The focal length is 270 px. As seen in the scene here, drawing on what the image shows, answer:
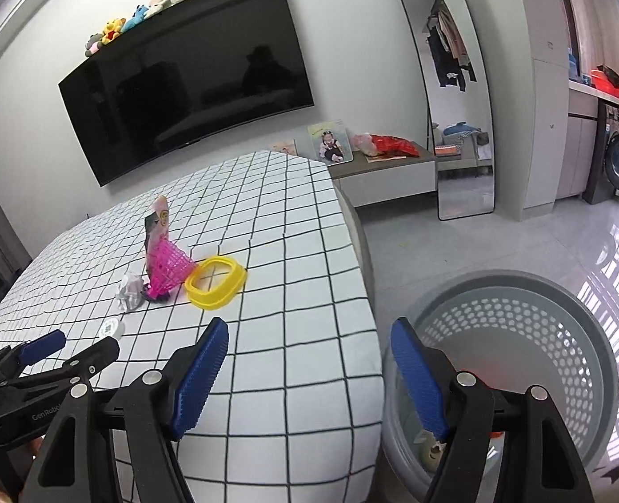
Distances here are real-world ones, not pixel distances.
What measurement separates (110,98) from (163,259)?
1492 mm

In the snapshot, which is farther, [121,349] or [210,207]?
[210,207]

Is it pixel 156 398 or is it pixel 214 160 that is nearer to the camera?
pixel 156 398

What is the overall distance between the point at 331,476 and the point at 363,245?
0.808 feet

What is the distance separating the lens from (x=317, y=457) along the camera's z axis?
0.145 m

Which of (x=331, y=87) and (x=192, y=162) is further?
(x=192, y=162)

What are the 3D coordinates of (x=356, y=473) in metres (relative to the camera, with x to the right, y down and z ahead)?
(0.034, 0.159, 0.147)

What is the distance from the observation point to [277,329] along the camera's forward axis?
0.786 ft

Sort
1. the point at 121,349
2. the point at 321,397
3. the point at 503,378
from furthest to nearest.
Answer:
1. the point at 503,378
2. the point at 121,349
3. the point at 321,397

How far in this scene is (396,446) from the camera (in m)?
0.156

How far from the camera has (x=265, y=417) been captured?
17.4 cm

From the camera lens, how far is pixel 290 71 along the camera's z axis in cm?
113.9

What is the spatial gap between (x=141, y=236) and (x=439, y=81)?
4.732 feet

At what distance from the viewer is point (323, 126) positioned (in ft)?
4.463

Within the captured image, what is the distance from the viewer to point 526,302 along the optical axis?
9.73 inches

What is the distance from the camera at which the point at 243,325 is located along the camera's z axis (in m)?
0.251

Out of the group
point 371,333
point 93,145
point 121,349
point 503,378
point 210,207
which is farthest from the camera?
point 93,145

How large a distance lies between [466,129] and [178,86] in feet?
5.061

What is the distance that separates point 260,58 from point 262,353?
4.454 ft

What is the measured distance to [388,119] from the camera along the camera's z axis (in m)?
1.356

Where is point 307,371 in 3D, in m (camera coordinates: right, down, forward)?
(-0.002, 0.093, 0.199)

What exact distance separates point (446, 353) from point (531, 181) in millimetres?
1454

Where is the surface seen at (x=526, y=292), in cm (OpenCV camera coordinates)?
(25.3, 4.6, 24.2)
